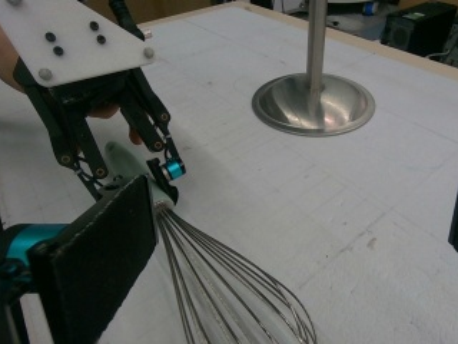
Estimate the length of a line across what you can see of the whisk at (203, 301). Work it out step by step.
Actual span ≈ 5.8 cm
Opposite edges: (183, 327), (240, 255)
Span in pixels = sqrt((240 - 183)^2 + (327 - 255)^2) = 92 px
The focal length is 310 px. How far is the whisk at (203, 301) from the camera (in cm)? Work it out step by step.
Depth = focal length * actual span / span in pixels = 310 * 5.8 / 92 = 19.5 cm
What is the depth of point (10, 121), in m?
0.375
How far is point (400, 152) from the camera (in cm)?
30.4
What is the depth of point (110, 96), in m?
0.222
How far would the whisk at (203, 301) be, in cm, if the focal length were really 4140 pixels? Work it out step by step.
Depth = focal length * actual span / span in pixels = 4140 * 5.8 / 92 = 261.0 cm
